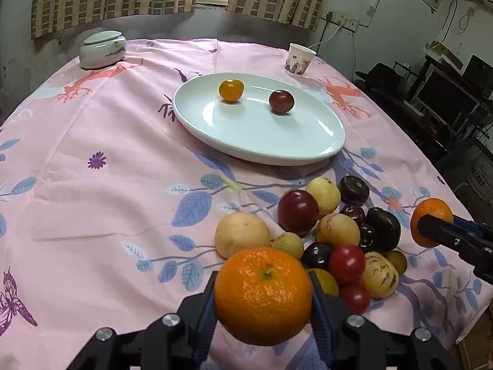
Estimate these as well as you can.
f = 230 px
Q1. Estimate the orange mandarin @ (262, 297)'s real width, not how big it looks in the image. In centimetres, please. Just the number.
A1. 4.5

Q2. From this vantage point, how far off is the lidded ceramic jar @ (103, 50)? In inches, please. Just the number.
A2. 13.9

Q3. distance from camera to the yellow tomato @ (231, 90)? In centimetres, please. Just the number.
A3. 32.2

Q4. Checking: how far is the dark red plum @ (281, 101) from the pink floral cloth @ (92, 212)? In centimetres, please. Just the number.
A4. 30.5

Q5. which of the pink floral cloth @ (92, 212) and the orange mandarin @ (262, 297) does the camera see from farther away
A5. pink floral cloth

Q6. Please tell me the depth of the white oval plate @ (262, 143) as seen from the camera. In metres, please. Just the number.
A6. 0.293

